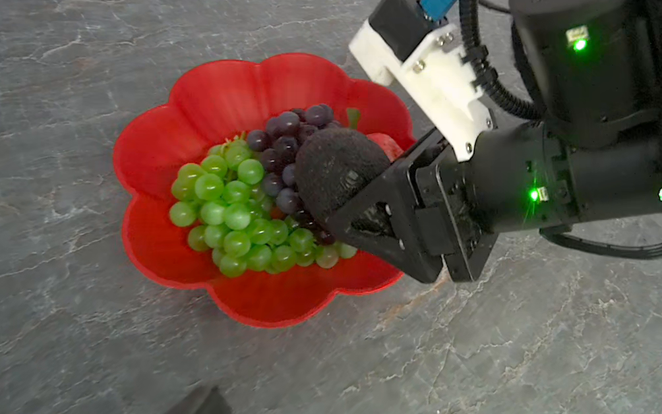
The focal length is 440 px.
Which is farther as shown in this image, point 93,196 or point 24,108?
point 24,108

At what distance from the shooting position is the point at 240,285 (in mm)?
358

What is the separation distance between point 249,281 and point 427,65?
0.215 metres

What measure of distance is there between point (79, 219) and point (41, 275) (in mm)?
45

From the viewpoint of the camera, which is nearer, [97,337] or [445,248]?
[445,248]

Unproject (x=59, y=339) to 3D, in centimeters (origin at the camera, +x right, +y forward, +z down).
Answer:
(-17.7, 36.8, 8.1)

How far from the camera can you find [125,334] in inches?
14.58

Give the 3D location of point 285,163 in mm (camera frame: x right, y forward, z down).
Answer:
(-31, 372, -34)

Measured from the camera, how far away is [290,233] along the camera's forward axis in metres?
0.383

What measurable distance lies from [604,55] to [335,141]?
0.179 meters

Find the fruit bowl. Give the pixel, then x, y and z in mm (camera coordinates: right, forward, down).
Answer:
(238, 91), at (-82, 451, -105)

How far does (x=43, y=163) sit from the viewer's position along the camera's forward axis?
1.432ft

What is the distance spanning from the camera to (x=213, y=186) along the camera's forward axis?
350 millimetres

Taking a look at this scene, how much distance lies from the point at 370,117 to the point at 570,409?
0.309m

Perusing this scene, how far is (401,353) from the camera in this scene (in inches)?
14.58

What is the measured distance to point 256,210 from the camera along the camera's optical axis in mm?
369

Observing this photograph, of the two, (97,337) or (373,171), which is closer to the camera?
(373,171)

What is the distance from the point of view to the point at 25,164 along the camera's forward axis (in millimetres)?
435
